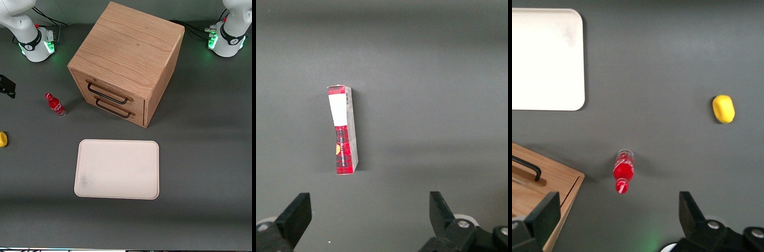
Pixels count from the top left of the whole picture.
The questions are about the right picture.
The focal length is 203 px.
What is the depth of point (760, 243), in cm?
8.2
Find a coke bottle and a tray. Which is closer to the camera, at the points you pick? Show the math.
Coke bottle: at (623, 174), depth ≈ 48.3 cm
Tray: at (517, 58), depth ≈ 55.6 cm
Compare the depths: 48.3 < 55.6
Closer: coke bottle
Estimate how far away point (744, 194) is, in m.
0.651
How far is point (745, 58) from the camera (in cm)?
55.8
